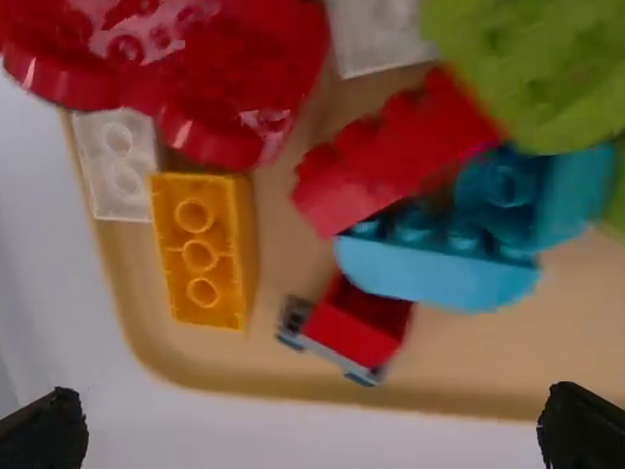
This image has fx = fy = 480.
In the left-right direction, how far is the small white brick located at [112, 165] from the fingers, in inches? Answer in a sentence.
The off-center distance of the small white brick located at [112, 165] from the gripper centerline is 3.1 inches left.
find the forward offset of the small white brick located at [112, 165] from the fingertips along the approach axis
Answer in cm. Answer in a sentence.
Moving straight along its axis, the tool tip reaches the level of the small white brick located at [112, 165] after 10.8 centimeters.
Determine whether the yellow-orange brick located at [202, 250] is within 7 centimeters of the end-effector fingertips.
no
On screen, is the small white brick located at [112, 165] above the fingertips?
Yes.
